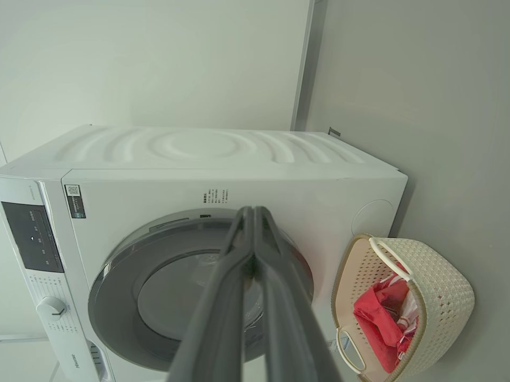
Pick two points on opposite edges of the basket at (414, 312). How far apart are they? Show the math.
Real span: about 27.4 cm
Endpoints: (332, 304), (467, 318)
Span in the image = sqrt((467 - 332)^2 + (318 - 304)^2) = 136 px
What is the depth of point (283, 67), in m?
0.936
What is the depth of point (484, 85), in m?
0.375
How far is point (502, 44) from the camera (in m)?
0.343
